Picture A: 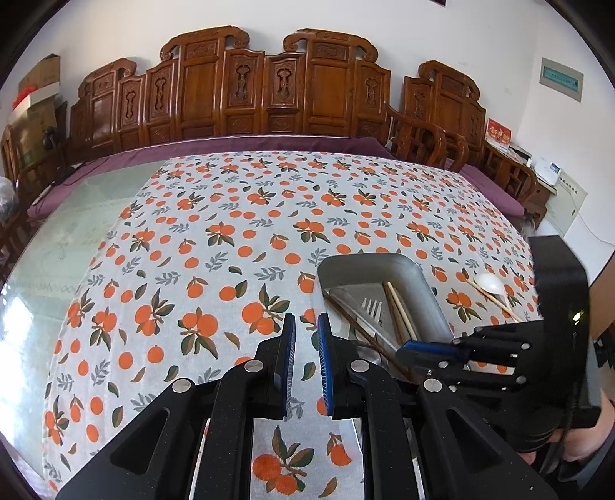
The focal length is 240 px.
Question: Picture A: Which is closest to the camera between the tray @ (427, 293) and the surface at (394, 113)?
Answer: The tray @ (427, 293)

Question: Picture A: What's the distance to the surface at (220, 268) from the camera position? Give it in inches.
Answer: Approx. 11.7 in

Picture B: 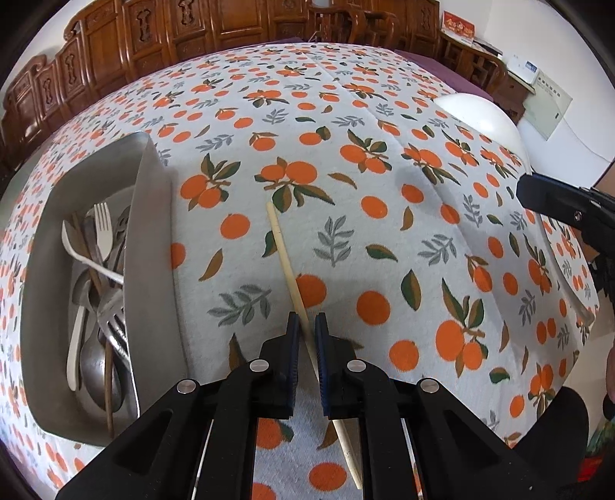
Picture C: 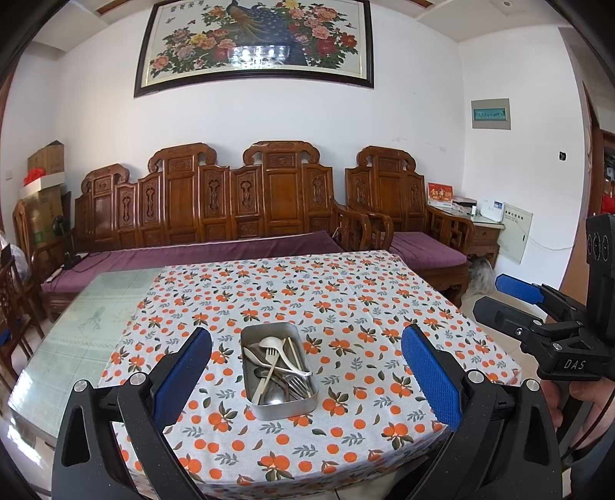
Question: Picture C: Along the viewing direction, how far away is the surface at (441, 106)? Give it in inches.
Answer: Approx. 60.4 in

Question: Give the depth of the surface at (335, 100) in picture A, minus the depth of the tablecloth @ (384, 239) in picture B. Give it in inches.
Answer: 35.5 in

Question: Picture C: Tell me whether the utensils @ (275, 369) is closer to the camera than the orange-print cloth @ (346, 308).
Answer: Yes

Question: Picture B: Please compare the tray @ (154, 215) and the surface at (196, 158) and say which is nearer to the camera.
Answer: The tray @ (154, 215)

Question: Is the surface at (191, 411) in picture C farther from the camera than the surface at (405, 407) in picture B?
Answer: Yes

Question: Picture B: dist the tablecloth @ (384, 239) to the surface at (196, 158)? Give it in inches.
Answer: Approx. 7.1 in

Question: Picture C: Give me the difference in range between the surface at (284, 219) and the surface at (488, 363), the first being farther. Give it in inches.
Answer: Approx. 45.6 in

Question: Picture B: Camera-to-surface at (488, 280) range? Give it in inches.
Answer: Approx. 5.7 in

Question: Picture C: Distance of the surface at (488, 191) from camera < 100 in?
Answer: Yes

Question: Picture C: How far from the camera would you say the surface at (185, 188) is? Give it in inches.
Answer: Approx. 55.1 in

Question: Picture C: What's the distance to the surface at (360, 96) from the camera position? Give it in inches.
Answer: Approx. 56.7 in

